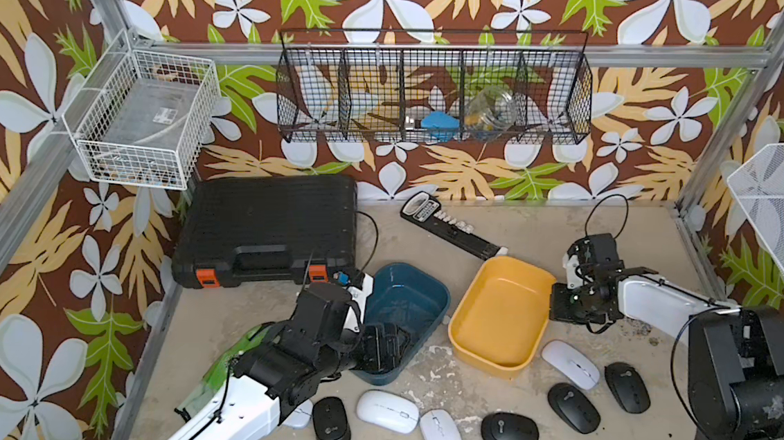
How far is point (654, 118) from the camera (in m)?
1.083
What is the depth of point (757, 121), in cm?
102.0
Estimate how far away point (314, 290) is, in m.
0.631
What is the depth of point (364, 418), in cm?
89.0
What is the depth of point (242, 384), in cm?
54.9
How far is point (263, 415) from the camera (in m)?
0.531
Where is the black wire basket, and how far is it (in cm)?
(382, 86), 98.8 cm
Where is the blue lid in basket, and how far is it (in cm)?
(442, 126), 95.4 cm
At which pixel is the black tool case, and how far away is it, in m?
(245, 227), 1.089 m
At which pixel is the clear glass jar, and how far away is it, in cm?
(490, 116), 89.1 cm
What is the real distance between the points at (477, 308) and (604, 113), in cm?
49.3
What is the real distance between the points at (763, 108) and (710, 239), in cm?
31.4
